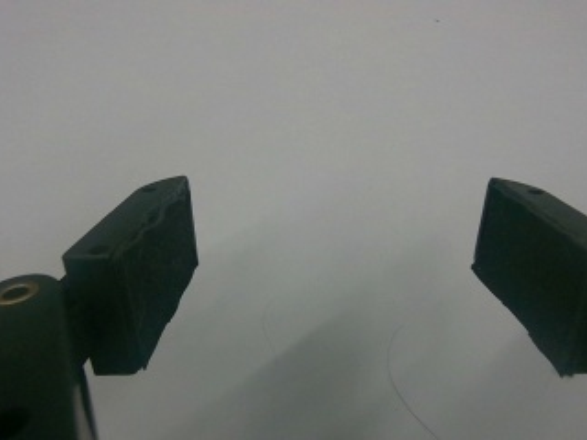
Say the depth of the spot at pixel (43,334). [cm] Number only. 6.2
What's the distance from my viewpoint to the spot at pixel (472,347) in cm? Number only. 12.4
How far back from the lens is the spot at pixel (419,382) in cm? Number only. 11.9
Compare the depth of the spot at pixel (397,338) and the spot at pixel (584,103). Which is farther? spot at pixel (584,103)
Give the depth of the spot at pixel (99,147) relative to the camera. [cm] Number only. 19.5
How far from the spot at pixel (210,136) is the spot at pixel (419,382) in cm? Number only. 14.1
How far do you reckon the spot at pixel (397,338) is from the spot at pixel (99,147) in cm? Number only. 16.1
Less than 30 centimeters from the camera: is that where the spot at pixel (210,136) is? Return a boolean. true
